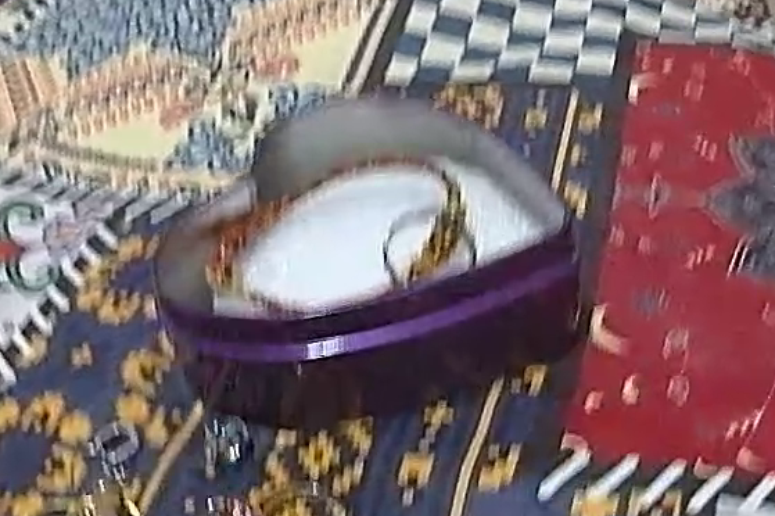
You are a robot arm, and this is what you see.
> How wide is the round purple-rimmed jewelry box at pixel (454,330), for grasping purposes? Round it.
0.10 m
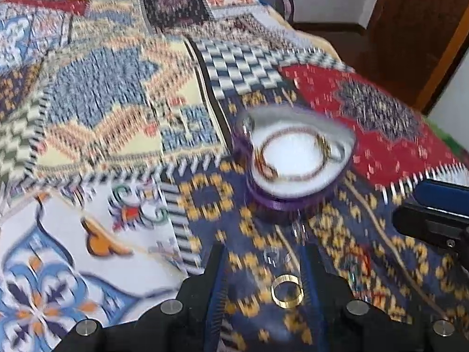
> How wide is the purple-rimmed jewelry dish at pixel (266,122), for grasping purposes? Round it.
0.09 m
